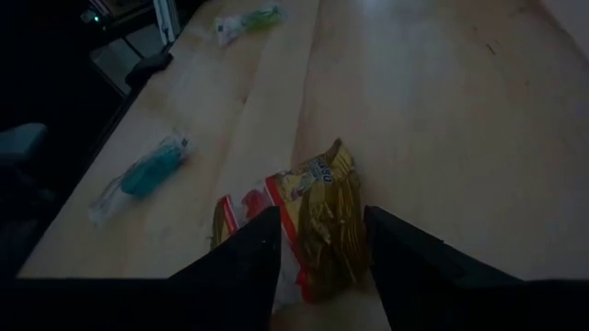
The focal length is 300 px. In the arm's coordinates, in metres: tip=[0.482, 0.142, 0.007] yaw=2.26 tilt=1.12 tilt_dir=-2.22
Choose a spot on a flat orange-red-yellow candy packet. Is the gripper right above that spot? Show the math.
Flat orange-red-yellow candy packet: at (313, 216)
Going straight down, the gripper lands at: (331, 224)
Gap right in the image ≈ -0.006 m
Gap up in the image ≈ 0.004 m
Image right, in the arm's axes = (cos(yaw), sin(yaw)) = (cos(2.26), sin(2.26)) = (-0.636, 0.772)
Image up, in the arm's axes = (-sin(yaw), cos(yaw)) = (-0.772, -0.636)
Move = gap right × image right + gap up × image up = -0.006 × (-0.636, 0.772) + 0.004 × (-0.772, -0.636) = (0.001, -0.007) m
New position = tip + move = (0.482, 0.142) + (0.001, -0.007) = (0.483, 0.135) m
Distance to move = √(0.001² + (-0.007)²) = 0.007 m
Lined up (within 0.02 m)? 0.007 < 0.02, so yes
